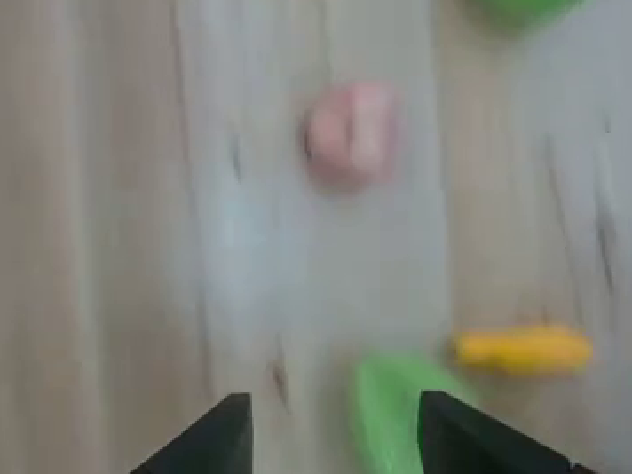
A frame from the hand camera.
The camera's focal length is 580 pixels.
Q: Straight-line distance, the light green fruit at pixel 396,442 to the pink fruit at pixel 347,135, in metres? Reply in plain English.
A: The pink fruit at pixel 347,135 lies at a distance from the light green fruit at pixel 396,442 of about 0.103 meters.
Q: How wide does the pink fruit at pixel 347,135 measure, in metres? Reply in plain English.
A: A grasp on the pink fruit at pixel 347,135 requires a jaw opening of about 0.032 meters.
